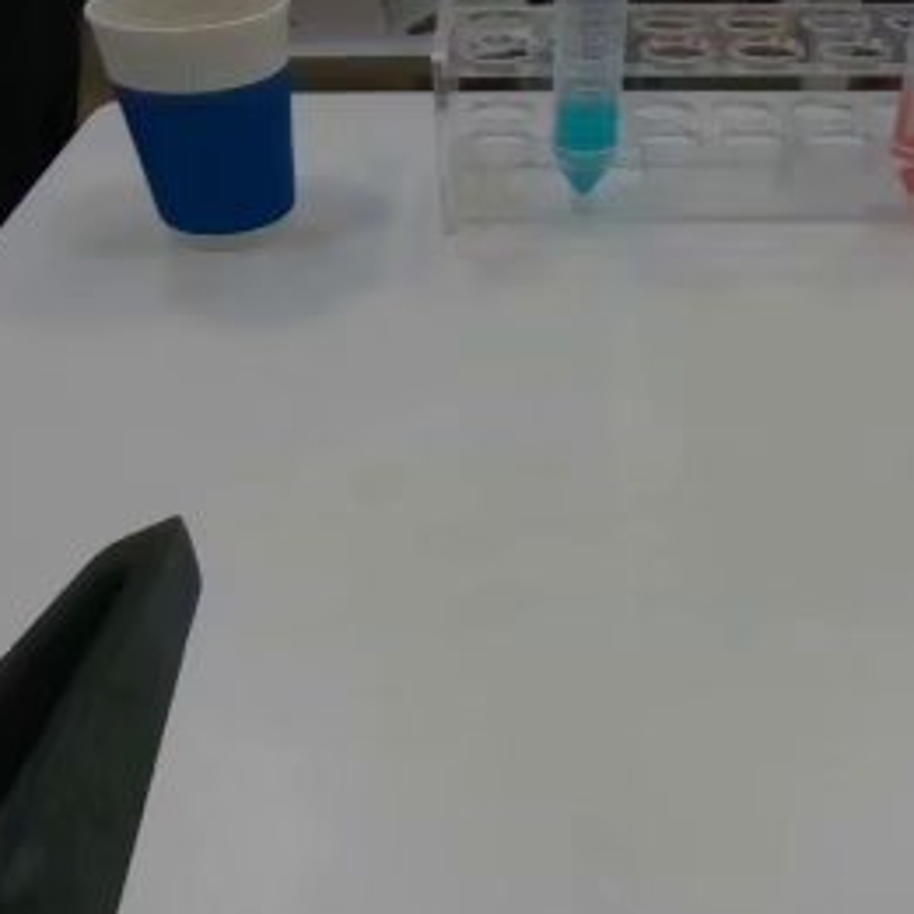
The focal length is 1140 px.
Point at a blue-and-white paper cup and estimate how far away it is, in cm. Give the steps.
Location: (194, 33)
Opposite edges: (123, 110), (287, 106)
Apparent size = √((287 − 123)² + (110 − 106)²) = 164 px
Real size ≈ 6.3 cm
Distance = focal length × real size ÷ apparent size = 1140 × 6.3 ÷ 164 = 43.8 cm
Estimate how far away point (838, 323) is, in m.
0.436
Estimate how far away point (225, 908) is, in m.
0.253
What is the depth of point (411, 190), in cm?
52.1
